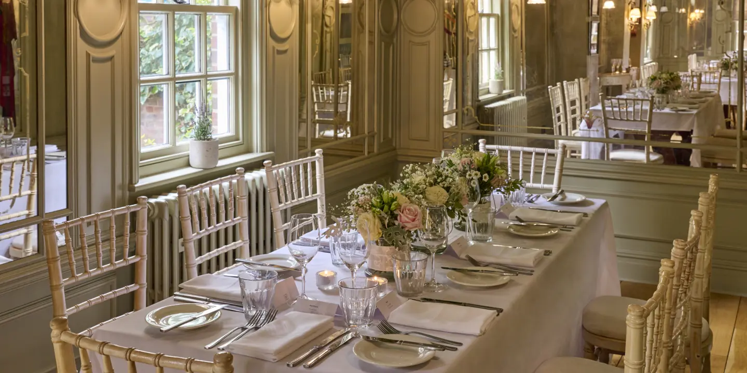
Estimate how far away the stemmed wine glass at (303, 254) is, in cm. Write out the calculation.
Edges: (307, 213), (299, 298)
True size across the view: about 26.1 cm
Size in pixels = sqrt((307 - 299)^2 + (298 - 213)^2) = 85 px
Focal length: about 790 px
Distance from the camera = focal length * true size / size in pixels = 790 * 26.1 / 85 = 242.6 cm
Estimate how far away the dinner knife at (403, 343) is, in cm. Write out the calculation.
Edges: (361, 337), (446, 348)
True size across the view: about 20.1 cm
Size in pixels = sqrt((446 - 361)^2 + (348 - 337)^2) = 86 px
Distance from the camera = focal length * true size / size in pixels = 790 * 20.1 / 86 = 184.6 cm
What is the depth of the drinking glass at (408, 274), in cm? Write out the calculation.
Edges: (410, 251), (410, 297)
True size across the view: about 13.1 cm
Size in pixels = 297 - 251 = 46 px
Distance from the camera = focal length * true size / size in pixels = 790 * 13.1 / 46 = 225.0 cm
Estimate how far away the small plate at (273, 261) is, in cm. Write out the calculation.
Edges: (247, 265), (300, 265)
True size across the view: about 17.5 cm
Size in pixels = 300 - 247 = 53 px
Distance from the camera = focal length * true size / size in pixels = 790 * 17.5 / 53 = 260.8 cm
